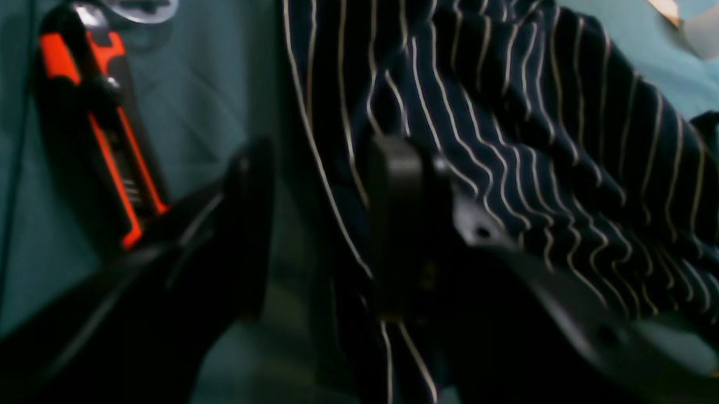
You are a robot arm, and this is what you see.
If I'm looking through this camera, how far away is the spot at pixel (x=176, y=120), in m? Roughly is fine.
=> 0.25 metres.
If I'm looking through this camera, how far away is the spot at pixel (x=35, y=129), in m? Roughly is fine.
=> 0.21 metres.
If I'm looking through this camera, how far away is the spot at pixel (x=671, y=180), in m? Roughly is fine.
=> 0.44 metres.
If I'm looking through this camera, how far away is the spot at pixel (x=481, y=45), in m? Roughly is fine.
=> 0.40 metres.
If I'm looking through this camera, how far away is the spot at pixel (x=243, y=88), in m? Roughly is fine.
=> 0.28 metres.
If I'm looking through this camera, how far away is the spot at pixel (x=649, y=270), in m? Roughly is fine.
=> 0.41 metres.
